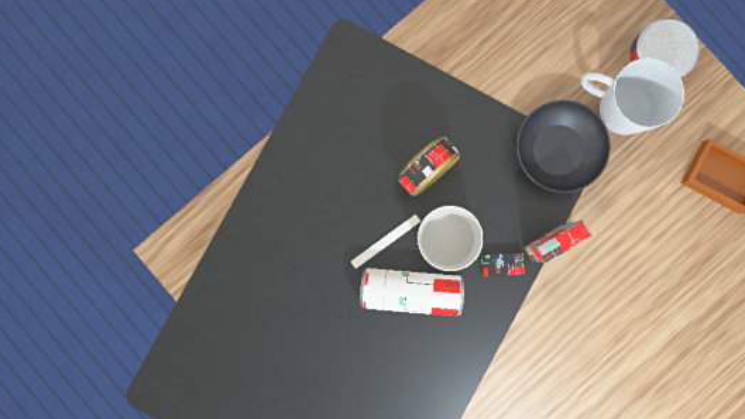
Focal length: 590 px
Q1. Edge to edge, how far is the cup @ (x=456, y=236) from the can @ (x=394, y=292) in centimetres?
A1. Around 0.9 cm.

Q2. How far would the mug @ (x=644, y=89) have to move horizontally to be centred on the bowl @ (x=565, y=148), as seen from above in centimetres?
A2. Around 11.1 cm.

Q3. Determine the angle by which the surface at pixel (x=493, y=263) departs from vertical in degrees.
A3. Around 90°.

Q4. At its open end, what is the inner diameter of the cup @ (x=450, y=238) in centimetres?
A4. Around 7.9 cm.

